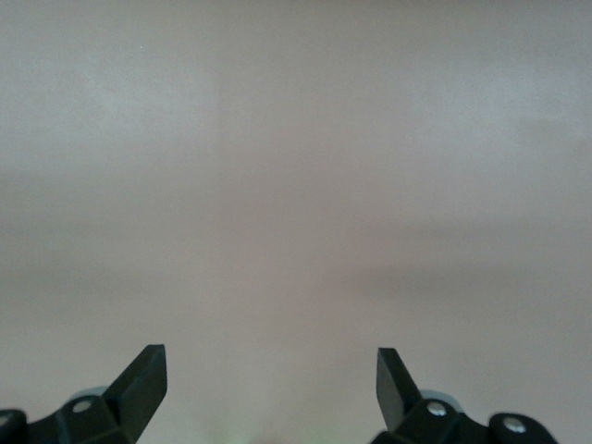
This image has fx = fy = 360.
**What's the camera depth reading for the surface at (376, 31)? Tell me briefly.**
I'd estimate 521 millimeters.

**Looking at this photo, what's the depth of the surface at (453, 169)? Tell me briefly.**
Maybe 569 millimeters.

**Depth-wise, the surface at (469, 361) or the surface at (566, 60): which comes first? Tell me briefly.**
the surface at (566, 60)

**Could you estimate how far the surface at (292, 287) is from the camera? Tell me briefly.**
Somewhere near 609 millimeters.

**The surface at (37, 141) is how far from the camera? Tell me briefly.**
It's 544 millimeters away.

